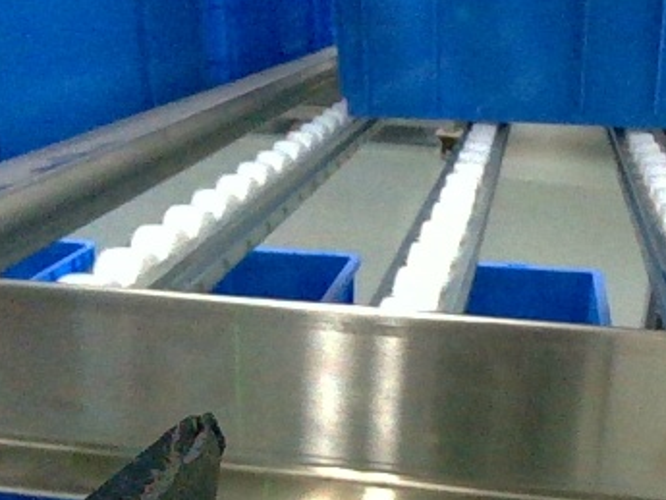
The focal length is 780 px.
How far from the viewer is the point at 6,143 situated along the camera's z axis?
519 mm

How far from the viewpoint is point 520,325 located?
0.255 m

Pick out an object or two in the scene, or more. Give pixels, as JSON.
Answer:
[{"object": "rail", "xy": [446, 412]}]

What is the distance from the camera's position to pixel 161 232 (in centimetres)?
43.3

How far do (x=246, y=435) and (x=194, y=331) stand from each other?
0.047 metres

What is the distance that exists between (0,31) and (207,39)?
0.311m

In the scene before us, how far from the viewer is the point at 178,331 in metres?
0.294

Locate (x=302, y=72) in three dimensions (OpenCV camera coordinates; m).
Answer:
(-0.032, -0.194, 0.869)

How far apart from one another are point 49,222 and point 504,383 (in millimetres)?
299

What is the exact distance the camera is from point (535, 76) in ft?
2.259

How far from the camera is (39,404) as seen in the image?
1.061ft

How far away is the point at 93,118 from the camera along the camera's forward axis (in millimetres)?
616

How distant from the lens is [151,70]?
0.693 metres

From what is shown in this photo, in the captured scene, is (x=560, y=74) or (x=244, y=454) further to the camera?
(x=560, y=74)

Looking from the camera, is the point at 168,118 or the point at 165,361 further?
the point at 168,118

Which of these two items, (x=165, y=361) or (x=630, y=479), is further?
(x=165, y=361)

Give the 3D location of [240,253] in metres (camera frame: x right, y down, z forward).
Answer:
(-0.057, 0.003, 0.505)

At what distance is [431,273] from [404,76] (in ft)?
1.263
